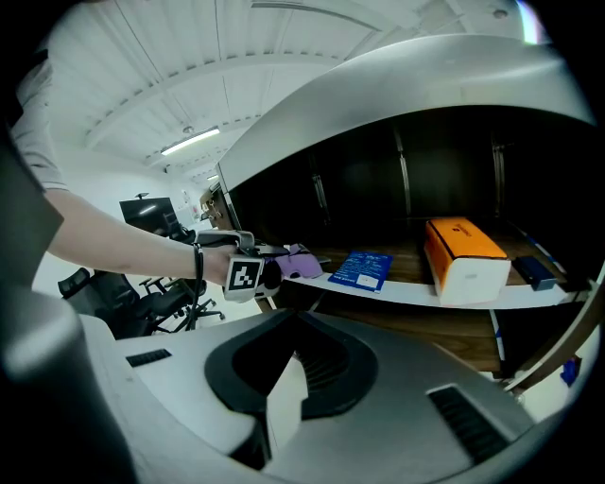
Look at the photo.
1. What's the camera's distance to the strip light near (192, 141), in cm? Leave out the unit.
189.7
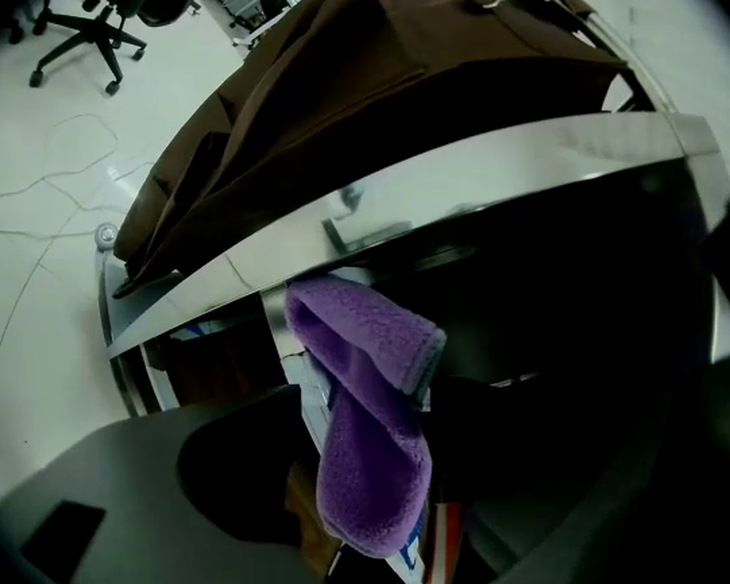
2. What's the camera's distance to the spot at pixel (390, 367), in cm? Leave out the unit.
8.0
